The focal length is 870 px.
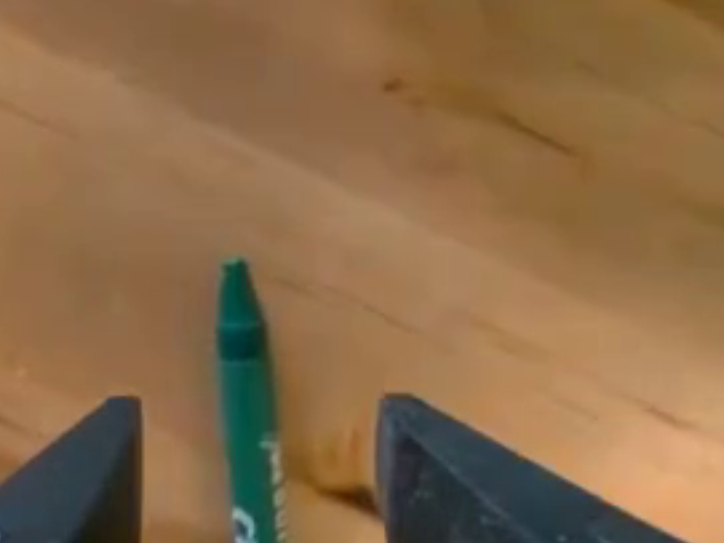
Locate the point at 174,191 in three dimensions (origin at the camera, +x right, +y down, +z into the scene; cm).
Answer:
(-2.8, -1.2, 12.5)

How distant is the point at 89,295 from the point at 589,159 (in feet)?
0.26

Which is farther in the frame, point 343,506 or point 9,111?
point 343,506

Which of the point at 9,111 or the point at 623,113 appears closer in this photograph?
the point at 9,111

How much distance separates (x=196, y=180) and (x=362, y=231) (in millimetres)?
26

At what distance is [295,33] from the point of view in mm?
126

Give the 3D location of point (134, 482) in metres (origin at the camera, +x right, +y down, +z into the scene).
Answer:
(-0.025, 0.023, 0.091)

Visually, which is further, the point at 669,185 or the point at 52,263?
the point at 669,185

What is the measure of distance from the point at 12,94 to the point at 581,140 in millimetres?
85

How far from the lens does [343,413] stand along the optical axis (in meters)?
0.14

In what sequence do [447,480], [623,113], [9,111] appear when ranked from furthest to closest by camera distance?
[623,113] > [9,111] > [447,480]

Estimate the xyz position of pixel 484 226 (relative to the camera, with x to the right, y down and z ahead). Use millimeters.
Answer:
(18, -7, 139)

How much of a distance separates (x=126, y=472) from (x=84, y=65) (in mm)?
62

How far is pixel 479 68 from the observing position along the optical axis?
0.440 feet

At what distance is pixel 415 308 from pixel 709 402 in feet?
0.17

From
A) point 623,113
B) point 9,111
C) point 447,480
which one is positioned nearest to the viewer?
point 447,480

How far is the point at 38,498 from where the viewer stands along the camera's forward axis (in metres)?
0.07

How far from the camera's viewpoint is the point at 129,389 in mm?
129

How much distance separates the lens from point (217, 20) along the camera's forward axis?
4.82 inches

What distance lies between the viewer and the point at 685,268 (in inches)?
5.87

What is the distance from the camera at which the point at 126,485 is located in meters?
0.09

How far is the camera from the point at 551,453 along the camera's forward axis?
0.490 ft
